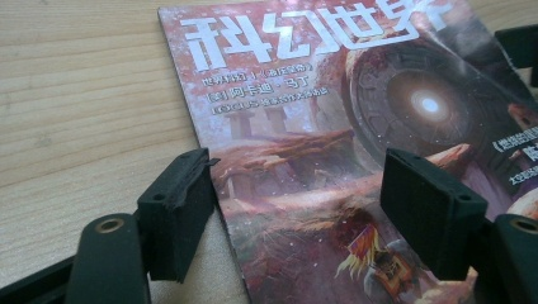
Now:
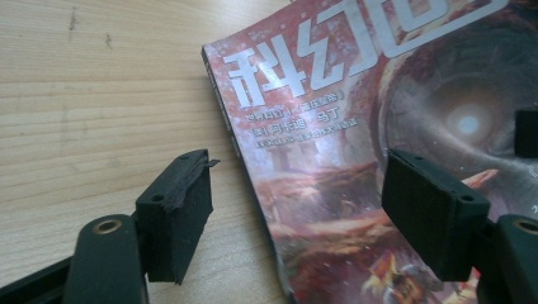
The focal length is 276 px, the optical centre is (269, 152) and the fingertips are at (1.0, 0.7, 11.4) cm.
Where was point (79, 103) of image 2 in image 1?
[2, 72]
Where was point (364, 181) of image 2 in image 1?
[340, 149]
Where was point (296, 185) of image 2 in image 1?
[258, 154]
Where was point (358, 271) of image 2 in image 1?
[332, 250]
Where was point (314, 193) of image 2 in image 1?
[280, 161]
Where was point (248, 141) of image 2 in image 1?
[202, 108]
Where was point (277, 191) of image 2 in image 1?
[233, 162]
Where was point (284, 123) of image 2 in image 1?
[248, 86]
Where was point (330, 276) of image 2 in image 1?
[295, 257]
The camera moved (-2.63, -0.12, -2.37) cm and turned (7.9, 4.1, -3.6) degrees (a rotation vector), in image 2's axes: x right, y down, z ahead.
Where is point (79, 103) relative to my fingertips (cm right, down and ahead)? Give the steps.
Same point in image 1: (2, 72)
Lens distortion: small
Without the rotation = (2, 72) rotated by (-7.9, -4.1, 3.6) degrees = (-24, 90)
Shift in x = -24 - 79 = -103 px
Pixels from centre = -24 - 269 = -293 px
Depth = (focal length × move right - pixels from centre × move ahead) / shift = (276 × (-2.63) - (-293) × (-2.37)) / (-103) = (-725.88 - 694.41) / (-103) = -1420.29 / (-103) = 13.8 cm
Right of the camera = (x - centre x) × depth / focal length = (79 - 269) × 13.8 / 276 = -9.5 cm
Down from the camera = (y - centre y) × depth / focal length = (103 - 152) × 13.8 / 276 = -2.5 cm
From the fingertips = (right, down, depth) - fingertips = (-9.5, -2.5, 13.8) - (1.0, 0.7, 11.4) = (-10.5, -3.2, 2.4) cm
Between the fingers? no
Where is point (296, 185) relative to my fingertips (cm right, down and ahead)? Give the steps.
Same point in image 1: (258, 154)
Lens distortion: small
Without the rotation = (258, 154) rotated by (-7.9, -4.1, 3.6) degrees = (237, 191)
Shift in x = 237 - 296 = -59 px
Pixels from centre = 237 - 269 = -32 px
Depth = (focal length × move right - pixels from centre × move ahead) / shift = (276 × (-2.63) - (-32) × (-2.37)) / (-59) = (-725.88 - 75.84) / (-59) = -801.72 / (-59) = 13.6 cm
Right of the camera = (x - centre x) × depth / focal length = (296 - 269) × 13.6 / 276 = 1.3 cm
Down from the camera = (y - centre y) × depth / focal length = (185 - 152) × 13.6 / 276 = 1.6 cm
From the fingertips = (right, down, depth) - fingertips = (1.3, 1.6, 13.6) - (1.0, 0.7, 11.4) = (0.3, 0.9, 2.2) cm
Between the fingers? no
